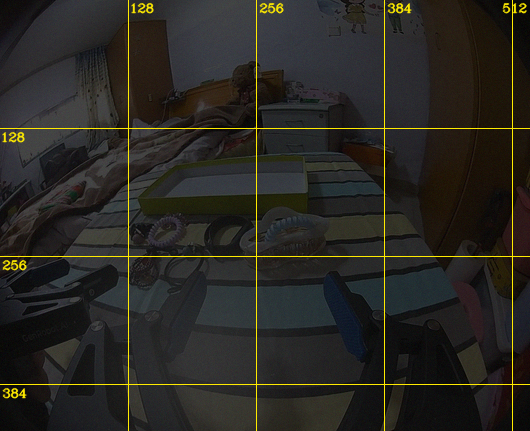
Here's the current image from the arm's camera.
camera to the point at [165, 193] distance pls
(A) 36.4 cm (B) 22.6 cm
(A) 36.4 cm
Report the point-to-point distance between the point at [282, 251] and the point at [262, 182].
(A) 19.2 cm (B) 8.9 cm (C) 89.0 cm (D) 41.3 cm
(A) 19.2 cm
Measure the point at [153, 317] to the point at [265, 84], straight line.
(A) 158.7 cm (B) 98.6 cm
(A) 158.7 cm
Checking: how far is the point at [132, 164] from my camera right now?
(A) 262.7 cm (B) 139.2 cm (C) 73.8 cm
(C) 73.8 cm
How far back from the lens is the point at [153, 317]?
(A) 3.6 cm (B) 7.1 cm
(B) 7.1 cm
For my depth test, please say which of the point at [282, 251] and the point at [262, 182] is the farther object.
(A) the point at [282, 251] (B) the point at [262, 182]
(B) the point at [262, 182]
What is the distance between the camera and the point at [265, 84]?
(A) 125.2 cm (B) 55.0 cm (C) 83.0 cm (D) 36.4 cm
(A) 125.2 cm
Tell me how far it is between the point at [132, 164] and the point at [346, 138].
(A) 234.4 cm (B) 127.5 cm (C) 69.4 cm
(B) 127.5 cm
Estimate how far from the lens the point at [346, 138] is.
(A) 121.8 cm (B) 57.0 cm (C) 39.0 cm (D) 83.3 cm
(A) 121.8 cm
